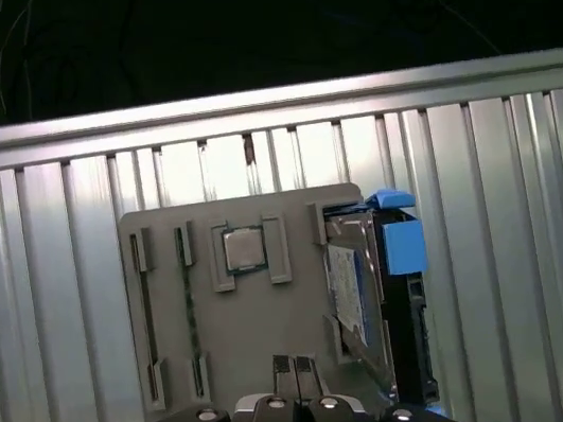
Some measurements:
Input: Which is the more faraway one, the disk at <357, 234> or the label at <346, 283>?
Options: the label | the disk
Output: the label
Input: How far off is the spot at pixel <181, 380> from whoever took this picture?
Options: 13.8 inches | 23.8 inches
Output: 13.8 inches
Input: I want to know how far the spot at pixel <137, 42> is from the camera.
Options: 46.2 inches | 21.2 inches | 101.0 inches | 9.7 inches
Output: 46.2 inches
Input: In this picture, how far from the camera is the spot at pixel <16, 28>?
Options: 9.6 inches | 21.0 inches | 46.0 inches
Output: 46.0 inches
